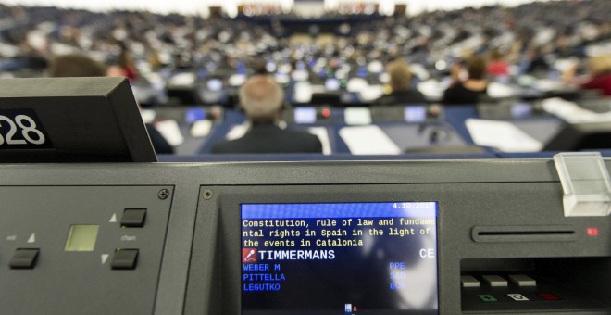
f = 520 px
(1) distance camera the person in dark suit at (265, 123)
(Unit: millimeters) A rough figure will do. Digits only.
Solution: 2258
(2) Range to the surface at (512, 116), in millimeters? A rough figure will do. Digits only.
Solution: 2918
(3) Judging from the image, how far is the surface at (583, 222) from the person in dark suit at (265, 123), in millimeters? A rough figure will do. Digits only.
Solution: 1390
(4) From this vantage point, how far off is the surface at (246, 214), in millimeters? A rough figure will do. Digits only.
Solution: 1160
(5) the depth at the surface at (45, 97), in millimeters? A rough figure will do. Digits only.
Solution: 1138
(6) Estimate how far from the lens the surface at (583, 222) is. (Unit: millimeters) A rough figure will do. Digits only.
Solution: 1153
